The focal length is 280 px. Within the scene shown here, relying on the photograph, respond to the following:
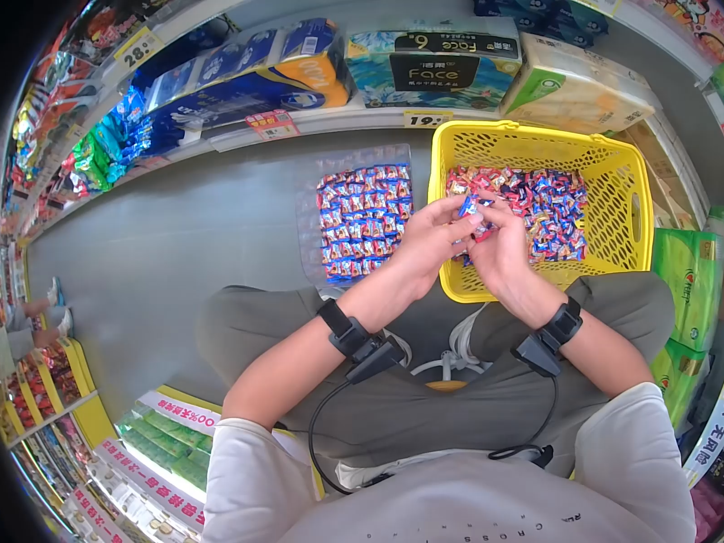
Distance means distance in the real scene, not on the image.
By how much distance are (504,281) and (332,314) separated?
19.9cm

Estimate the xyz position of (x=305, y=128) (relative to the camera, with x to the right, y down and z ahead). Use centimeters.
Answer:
(-13.8, -32.5, 57.0)

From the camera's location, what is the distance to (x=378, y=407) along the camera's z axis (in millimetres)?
377

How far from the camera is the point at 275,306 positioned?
1.154 ft

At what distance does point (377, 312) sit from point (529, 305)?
176mm

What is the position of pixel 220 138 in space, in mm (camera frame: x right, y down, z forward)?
(-378, -345, 599)

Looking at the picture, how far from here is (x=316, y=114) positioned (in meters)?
0.539

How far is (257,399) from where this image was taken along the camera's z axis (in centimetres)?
25.7

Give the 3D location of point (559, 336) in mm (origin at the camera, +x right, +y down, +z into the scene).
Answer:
(226, 74, 256)

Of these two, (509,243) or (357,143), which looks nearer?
(509,243)

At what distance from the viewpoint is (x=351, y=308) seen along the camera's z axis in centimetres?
28.3

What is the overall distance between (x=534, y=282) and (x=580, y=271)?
0.363 metres

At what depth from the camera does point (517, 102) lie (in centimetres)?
38.6

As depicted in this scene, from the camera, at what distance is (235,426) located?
24.2 centimetres

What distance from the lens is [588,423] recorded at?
0.735 ft

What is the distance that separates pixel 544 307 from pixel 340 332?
0.754 feet

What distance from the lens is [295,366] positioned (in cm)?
26.6

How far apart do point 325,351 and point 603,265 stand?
0.631 meters

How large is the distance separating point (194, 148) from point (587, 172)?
1042mm
